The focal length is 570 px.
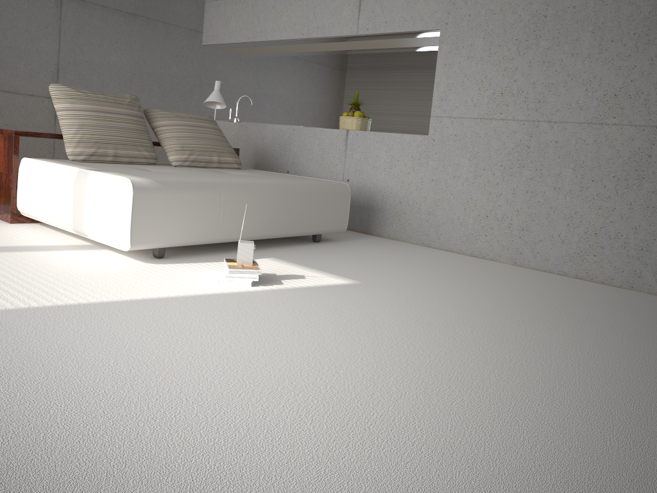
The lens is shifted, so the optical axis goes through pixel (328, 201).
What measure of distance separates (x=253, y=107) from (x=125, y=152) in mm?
4764

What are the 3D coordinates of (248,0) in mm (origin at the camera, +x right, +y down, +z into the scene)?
(-946, -2375, 6714)

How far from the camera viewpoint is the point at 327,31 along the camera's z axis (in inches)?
234

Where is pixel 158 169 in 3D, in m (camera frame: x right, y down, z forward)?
(-1.35, -0.25, 4.50)

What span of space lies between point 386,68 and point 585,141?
6425mm

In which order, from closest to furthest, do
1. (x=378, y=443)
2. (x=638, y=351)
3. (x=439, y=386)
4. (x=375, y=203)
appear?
(x=378, y=443) < (x=439, y=386) < (x=638, y=351) < (x=375, y=203)

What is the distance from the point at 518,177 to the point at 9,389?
3951mm

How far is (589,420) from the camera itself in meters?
1.89

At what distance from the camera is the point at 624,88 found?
414 cm

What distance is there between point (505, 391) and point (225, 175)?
9.71 feet

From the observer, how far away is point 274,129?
6462mm

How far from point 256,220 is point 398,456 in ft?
9.06

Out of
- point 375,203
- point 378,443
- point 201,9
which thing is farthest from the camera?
point 201,9

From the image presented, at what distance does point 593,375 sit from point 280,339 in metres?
1.29

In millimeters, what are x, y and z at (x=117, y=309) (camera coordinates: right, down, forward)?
(-951, 490, 2558)

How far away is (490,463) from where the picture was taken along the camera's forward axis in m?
1.55

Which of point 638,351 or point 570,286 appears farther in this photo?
point 570,286

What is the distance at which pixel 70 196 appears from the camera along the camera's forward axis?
3791 mm

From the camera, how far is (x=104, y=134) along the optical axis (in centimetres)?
455

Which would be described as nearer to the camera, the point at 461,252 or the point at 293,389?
the point at 293,389

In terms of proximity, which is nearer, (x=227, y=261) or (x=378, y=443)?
(x=378, y=443)

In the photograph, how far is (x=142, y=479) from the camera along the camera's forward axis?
133 cm

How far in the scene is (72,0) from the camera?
269 inches
